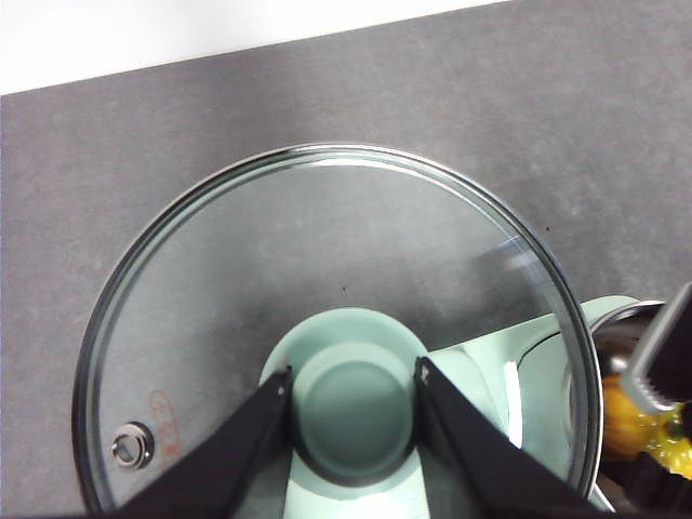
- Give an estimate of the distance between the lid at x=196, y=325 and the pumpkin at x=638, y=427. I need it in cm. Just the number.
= 35.2
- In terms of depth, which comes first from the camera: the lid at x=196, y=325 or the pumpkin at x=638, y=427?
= pumpkin
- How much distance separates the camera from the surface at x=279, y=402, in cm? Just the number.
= 10.0
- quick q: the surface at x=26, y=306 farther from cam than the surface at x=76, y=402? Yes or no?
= Yes.
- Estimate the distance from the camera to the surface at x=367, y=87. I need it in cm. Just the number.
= 54.7
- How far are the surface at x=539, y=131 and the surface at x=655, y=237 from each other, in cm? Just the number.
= 16.7
